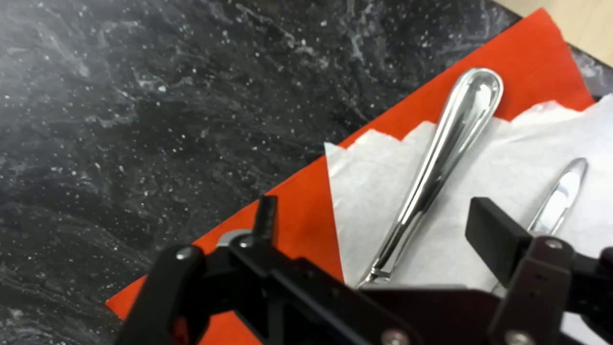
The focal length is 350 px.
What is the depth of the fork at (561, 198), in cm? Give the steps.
Actual size ≈ 1.3 cm
Opposite edges: (550, 191), (572, 205)
Size in the image = √((572 - 550)² + (205 - 191)²) = 26 px
Distance from the camera = focal length · actual size / size in the image = 350 · 1.3 / 26 = 17.5 cm
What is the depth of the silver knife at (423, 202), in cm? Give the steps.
Actual size ≈ 11.0 cm
Opposite edges: (386, 280), (488, 69)
Size in the image = √((488 - 386)² + (280 - 69)²) = 234 px
Distance from the camera = focal length · actual size / size in the image = 350 · 11.0 / 234 = 16.5 cm
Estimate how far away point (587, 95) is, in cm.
16.2
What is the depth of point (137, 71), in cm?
16.5
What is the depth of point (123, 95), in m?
0.167
